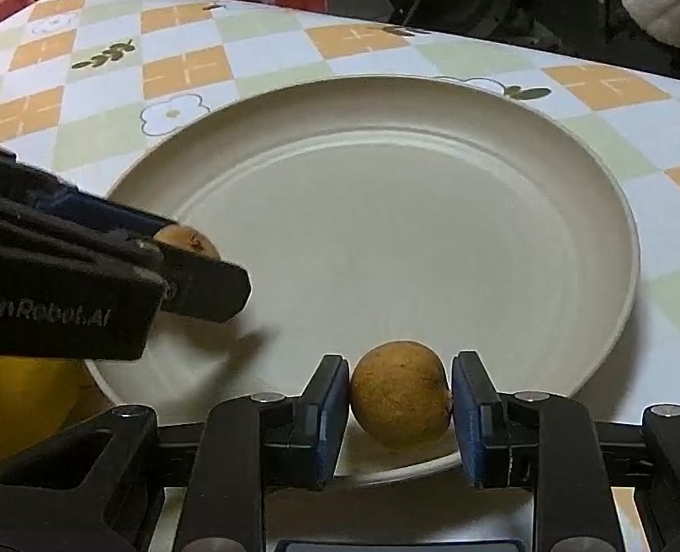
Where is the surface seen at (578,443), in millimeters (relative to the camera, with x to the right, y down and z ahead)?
(33, 24, 82)

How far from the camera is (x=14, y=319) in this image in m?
0.098

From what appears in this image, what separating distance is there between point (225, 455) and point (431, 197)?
0.181m

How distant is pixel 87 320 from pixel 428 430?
77mm

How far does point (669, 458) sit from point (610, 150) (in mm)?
228

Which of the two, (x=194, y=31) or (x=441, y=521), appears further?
(x=194, y=31)

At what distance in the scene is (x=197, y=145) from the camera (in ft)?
0.872

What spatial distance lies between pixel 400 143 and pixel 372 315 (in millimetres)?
93

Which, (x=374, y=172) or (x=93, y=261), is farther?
(x=374, y=172)

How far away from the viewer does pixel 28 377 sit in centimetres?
16.3

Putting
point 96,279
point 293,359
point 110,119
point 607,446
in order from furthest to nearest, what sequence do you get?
point 110,119 → point 293,359 → point 96,279 → point 607,446

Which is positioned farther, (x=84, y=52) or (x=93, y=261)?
(x=84, y=52)

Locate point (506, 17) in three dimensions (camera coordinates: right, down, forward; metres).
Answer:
(0.311, -0.490, 1.092)

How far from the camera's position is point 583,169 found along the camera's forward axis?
8.72 inches

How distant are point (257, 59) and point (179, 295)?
24.4 cm

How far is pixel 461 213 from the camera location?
23.8cm

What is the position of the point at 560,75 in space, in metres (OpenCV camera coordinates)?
(0.123, -0.112, 0.323)

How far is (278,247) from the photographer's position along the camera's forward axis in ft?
0.782

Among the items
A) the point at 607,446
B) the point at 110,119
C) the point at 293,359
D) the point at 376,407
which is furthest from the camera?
the point at 110,119

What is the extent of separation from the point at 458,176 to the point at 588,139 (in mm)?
78

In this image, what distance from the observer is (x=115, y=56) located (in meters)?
0.398

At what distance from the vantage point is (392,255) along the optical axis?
0.752 feet

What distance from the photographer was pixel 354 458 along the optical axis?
168 mm
